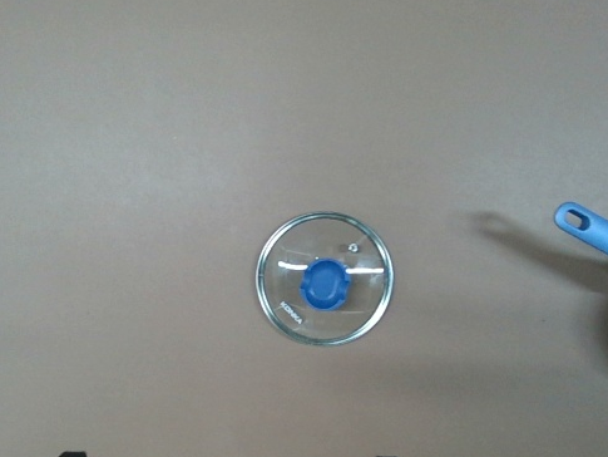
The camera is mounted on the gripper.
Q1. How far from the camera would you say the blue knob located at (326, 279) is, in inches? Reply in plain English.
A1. The blue knob located at (326, 279) is at a depth of 22.5 in.

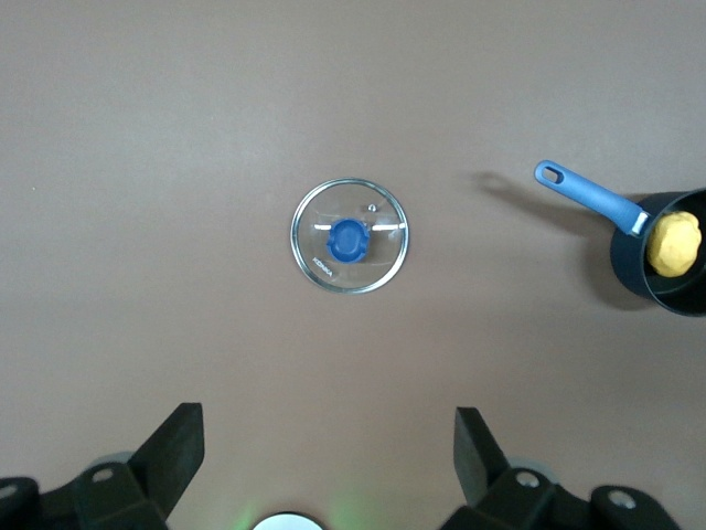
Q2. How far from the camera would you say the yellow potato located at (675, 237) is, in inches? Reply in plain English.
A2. The yellow potato located at (675, 237) is at a depth of 22.1 in.

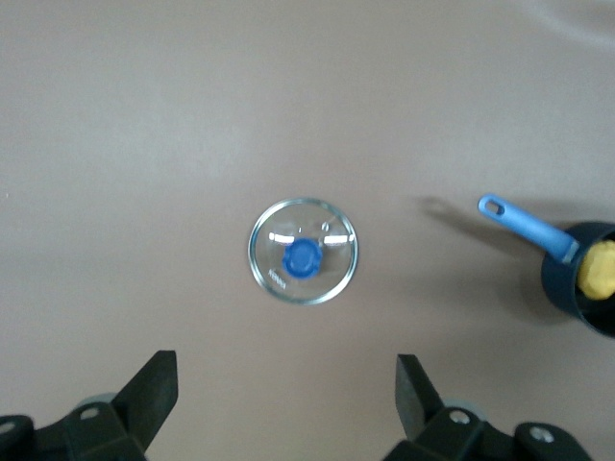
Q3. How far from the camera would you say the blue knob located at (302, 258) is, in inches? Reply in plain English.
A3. The blue knob located at (302, 258) is at a depth of 21.3 in.

